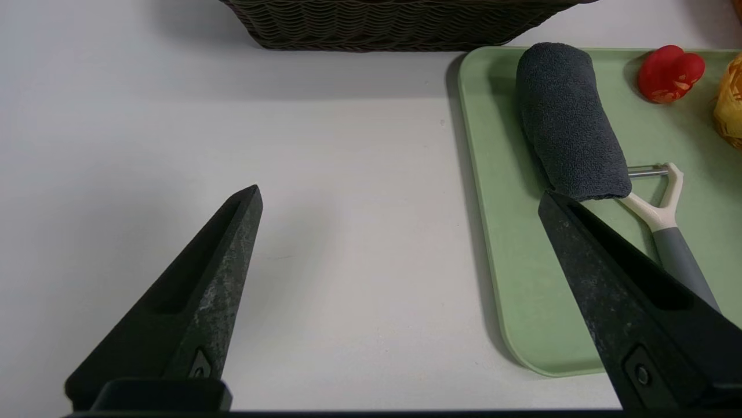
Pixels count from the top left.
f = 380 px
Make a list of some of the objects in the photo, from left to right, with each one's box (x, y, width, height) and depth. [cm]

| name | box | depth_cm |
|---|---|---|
| dark brown wicker basket | [221, 0, 374, 51] | 28.4 |
| green tray | [459, 47, 283, 330] | 26.7 |
| dark gray cloth | [516, 43, 115, 158] | 27.5 |
| white and gray peeler | [620, 163, 100, 149] | 27.7 |
| red object | [638, 45, 67, 58] | 31.9 |

